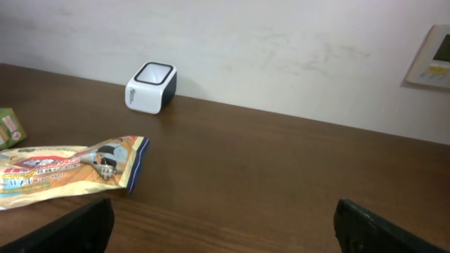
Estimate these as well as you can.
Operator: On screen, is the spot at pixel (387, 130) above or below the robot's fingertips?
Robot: In the camera image, the spot at pixel (387, 130) is above the robot's fingertips.
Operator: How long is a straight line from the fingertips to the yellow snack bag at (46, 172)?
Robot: The fingertips are 11.8 in from the yellow snack bag at (46, 172).
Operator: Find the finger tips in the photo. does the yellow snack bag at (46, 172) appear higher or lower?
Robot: The yellow snack bag at (46, 172) is higher in the photo.
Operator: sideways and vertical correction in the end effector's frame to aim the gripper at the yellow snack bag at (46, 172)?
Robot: The alignment correction needed for the yellow snack bag at (46, 172) in the end effector's frame is 9.0 in to the left and 4.1 in down.
